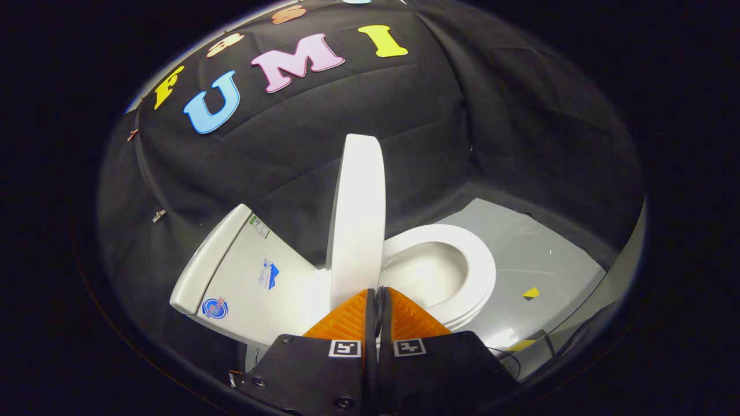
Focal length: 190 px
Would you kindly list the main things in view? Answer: Toilet, colourful letters, dark backdrop, grey floor panel, gripper with orange fingers
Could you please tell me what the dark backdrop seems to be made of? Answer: It seems to be made of black cloth.
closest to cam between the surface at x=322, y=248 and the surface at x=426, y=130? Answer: The surface at x=426, y=130.
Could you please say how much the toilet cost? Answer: I can't tell its price from the photo.
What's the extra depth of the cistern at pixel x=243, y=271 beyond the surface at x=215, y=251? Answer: 46 millimeters.
